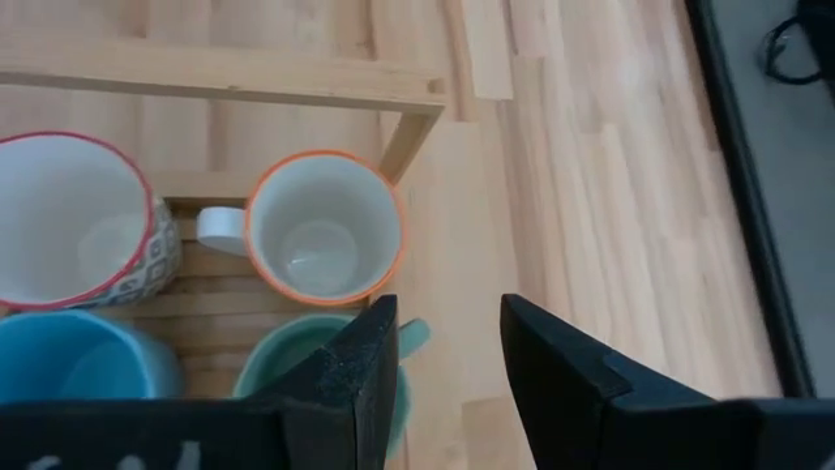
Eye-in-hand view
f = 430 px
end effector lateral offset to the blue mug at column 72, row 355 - 8.7 inches left
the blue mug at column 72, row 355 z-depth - 10.1 inches
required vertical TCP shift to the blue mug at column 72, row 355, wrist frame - 4.0 inches down
